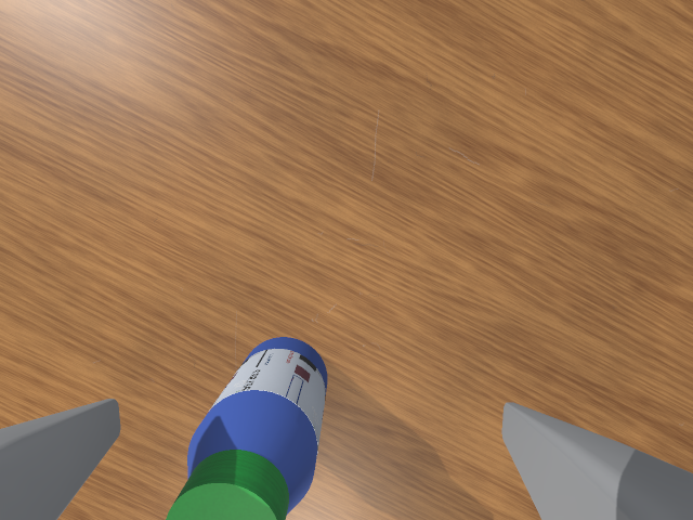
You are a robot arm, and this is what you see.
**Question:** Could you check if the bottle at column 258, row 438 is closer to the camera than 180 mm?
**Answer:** yes

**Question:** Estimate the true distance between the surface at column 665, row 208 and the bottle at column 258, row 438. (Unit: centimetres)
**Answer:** 19.5

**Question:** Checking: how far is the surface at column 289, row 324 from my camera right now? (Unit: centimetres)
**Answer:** 18.0

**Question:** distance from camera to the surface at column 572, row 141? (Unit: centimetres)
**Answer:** 16.6

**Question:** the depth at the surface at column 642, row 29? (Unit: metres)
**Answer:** 0.159

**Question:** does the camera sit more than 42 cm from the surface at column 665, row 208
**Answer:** no

